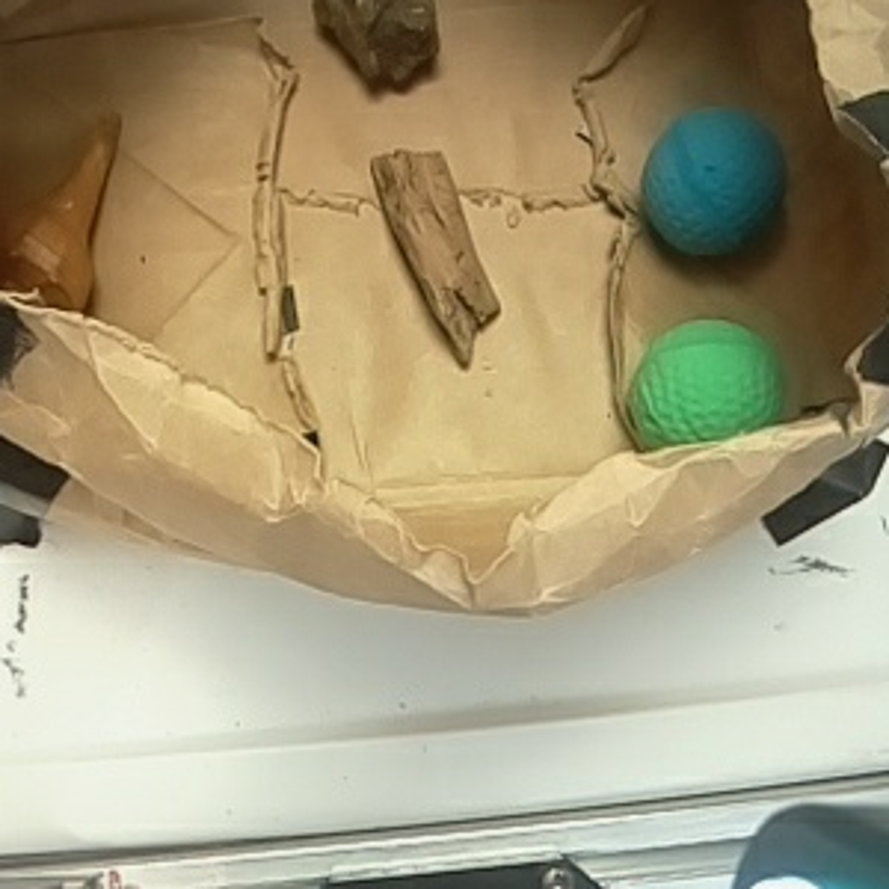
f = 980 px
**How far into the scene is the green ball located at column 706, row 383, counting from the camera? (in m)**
0.253 m

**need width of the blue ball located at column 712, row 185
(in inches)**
1.5 in

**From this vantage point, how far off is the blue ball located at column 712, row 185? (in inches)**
10.7 in

